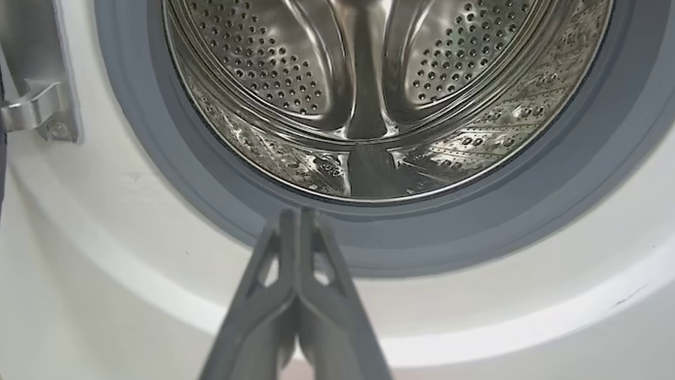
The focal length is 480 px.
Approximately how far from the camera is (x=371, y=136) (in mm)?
745

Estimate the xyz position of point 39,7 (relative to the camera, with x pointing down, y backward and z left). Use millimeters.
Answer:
(-102, -256, 166)

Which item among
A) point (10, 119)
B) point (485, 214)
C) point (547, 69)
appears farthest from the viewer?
point (547, 69)

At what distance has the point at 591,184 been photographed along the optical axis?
324mm

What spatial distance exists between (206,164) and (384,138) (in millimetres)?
449

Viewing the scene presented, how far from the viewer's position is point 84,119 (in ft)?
0.98

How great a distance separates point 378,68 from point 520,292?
404 millimetres

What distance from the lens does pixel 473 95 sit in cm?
70.3

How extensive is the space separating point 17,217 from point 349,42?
472 mm

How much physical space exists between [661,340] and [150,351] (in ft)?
1.35

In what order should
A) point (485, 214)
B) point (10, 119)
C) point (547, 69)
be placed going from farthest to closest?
point (547, 69)
point (485, 214)
point (10, 119)

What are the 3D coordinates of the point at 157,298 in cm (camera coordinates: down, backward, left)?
(8.5, -36.5, 14.1)

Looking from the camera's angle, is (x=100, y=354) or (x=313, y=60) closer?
(x=100, y=354)

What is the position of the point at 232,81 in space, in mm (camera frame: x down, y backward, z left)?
(-157, -688, 153)

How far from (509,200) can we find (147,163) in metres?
0.26

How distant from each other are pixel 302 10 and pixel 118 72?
0.40 metres

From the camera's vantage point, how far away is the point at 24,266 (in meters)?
0.34

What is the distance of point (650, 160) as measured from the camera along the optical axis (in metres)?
0.32

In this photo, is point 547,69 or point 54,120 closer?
point 54,120

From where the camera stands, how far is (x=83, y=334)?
0.39 meters

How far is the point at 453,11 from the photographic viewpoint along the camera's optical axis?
0.65 meters

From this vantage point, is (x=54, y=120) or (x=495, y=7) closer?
(x=54, y=120)

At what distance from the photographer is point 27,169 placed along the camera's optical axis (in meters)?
0.30
